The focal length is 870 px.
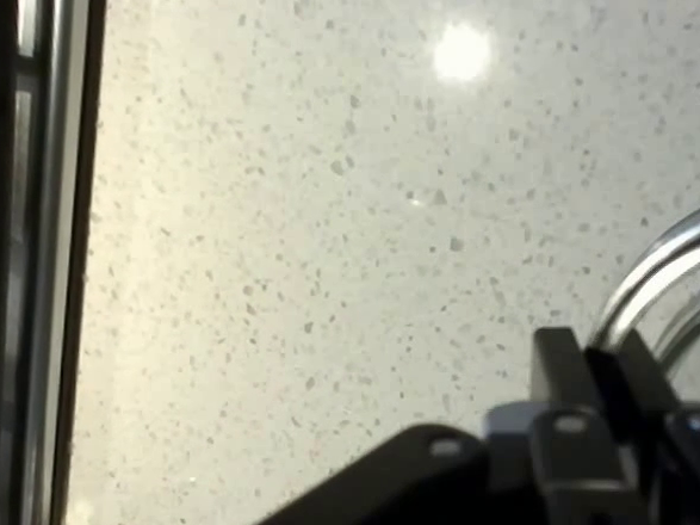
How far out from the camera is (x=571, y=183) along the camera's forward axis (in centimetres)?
23.1

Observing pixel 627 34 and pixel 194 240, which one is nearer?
pixel 627 34

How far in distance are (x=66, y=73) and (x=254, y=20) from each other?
7.0 centimetres

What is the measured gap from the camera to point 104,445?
0.350m

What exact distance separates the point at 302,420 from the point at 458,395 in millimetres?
61

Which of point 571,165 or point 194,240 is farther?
point 194,240

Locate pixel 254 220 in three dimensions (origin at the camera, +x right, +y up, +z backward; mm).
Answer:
(-30, 13, -286)

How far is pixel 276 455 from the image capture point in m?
0.307

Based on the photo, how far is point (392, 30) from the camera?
246 mm

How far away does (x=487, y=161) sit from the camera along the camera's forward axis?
24.1 cm

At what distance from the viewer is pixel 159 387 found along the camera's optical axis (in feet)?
1.073

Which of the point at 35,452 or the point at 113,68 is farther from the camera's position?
the point at 35,452

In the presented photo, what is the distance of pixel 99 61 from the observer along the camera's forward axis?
0.302 metres

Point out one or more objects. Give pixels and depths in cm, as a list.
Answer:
- speckled counter [323, 166]: 26.8 cm

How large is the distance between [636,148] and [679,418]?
11.1 cm

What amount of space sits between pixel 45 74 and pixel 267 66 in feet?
0.256

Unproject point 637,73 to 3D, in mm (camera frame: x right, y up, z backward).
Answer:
(72, 47, -216)

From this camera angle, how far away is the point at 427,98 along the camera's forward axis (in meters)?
0.246
